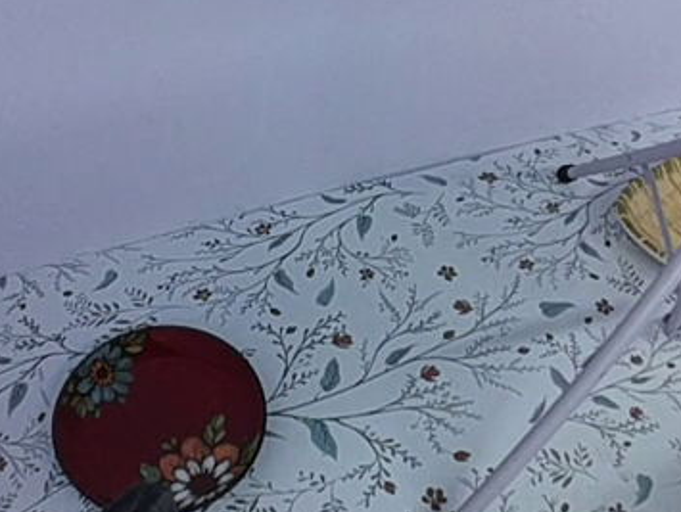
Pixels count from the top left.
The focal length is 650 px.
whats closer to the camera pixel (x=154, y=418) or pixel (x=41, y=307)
Pixel (x=154, y=418)
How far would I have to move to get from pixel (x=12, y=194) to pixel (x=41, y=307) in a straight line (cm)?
About 10.0 centimetres
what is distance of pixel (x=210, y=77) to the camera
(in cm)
About 51.2 centimetres
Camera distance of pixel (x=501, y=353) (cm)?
About 50.8 centimetres
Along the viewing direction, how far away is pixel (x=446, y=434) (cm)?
About 46.0 centimetres
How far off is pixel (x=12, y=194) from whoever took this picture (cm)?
About 51.1 centimetres
